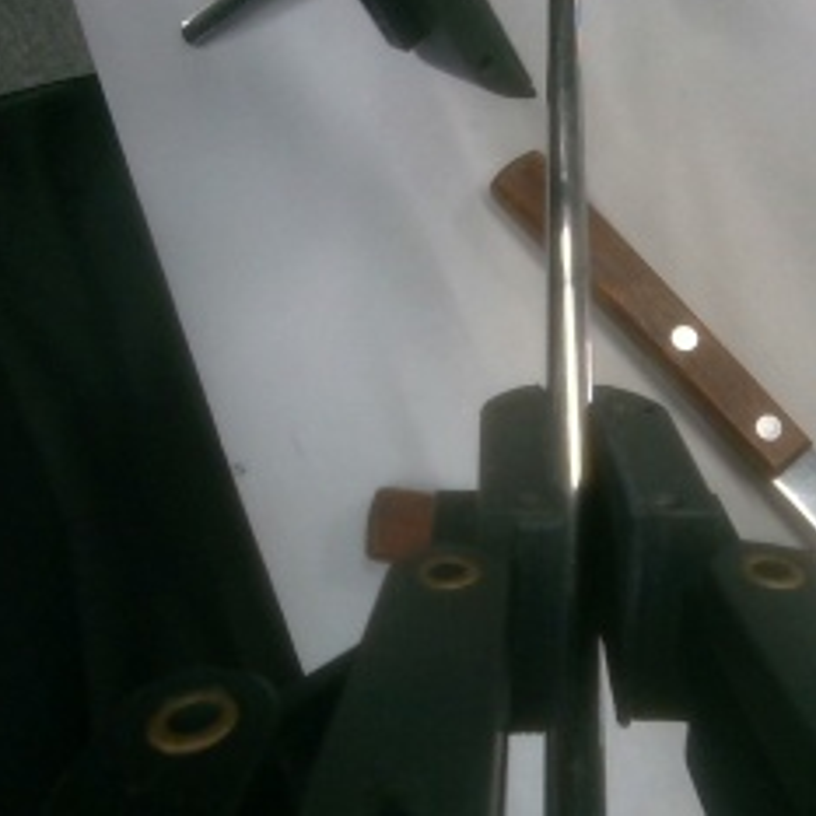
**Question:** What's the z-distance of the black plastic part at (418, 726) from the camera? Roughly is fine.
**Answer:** The camera is separated from the black plastic part at (418, 726) by 64 millimeters.

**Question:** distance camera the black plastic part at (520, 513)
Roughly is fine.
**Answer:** By my estimate, the black plastic part at (520, 513) is 103 millimeters from the camera.

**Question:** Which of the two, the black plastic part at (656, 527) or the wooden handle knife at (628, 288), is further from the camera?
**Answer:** Of the black plastic part at (656, 527) and the wooden handle knife at (628, 288), the camera is farther from the wooden handle knife.

